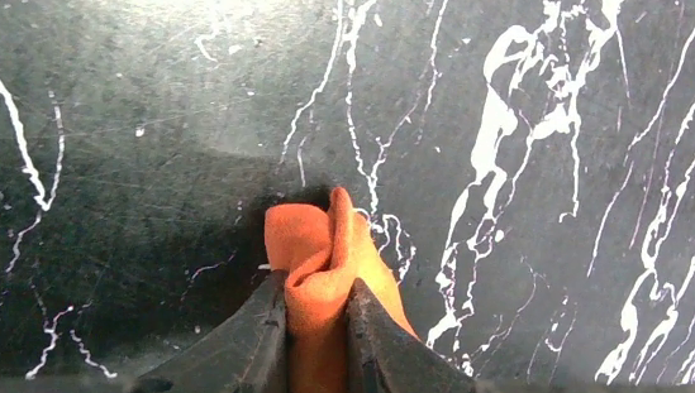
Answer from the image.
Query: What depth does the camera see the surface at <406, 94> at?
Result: 16.2 centimeters
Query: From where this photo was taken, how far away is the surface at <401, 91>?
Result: 16.1 centimeters
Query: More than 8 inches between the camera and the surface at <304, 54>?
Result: nope
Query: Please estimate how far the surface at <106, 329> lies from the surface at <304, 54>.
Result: 8.6 centimeters
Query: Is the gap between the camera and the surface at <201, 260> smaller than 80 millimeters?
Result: nope
